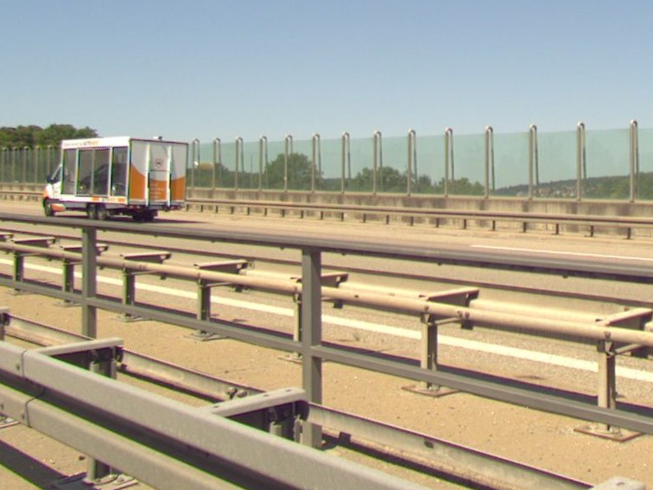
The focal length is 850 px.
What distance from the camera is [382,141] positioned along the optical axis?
34420 millimetres

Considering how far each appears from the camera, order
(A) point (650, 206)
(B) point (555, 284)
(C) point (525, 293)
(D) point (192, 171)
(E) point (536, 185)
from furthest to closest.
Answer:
(D) point (192, 171) > (E) point (536, 185) > (A) point (650, 206) > (B) point (555, 284) > (C) point (525, 293)

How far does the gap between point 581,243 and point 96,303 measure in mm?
17758

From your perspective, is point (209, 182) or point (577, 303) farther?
point (209, 182)

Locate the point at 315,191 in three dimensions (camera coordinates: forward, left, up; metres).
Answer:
(37.56, 0.40, 2.28)

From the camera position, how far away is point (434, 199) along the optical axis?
105 ft

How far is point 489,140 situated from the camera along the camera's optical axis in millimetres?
29656

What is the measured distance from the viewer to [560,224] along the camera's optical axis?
25.9 metres

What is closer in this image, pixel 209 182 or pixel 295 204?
pixel 209 182

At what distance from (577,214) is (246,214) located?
18802mm

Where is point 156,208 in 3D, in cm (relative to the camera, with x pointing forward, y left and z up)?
(3008, 559, 127)

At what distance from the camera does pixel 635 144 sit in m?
25.0

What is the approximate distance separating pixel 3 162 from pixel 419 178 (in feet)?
138

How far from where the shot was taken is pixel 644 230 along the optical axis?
77.4ft

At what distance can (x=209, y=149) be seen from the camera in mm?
31002

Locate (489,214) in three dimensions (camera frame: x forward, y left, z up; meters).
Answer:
(28.14, -5.42, 0.96)

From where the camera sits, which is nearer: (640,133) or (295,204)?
(640,133)

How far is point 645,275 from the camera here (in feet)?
48.3

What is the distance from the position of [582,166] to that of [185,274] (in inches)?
843

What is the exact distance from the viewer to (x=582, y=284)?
43.2 ft

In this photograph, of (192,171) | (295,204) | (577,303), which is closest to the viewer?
(577,303)

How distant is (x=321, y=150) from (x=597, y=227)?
611 inches

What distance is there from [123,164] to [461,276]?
23179 mm
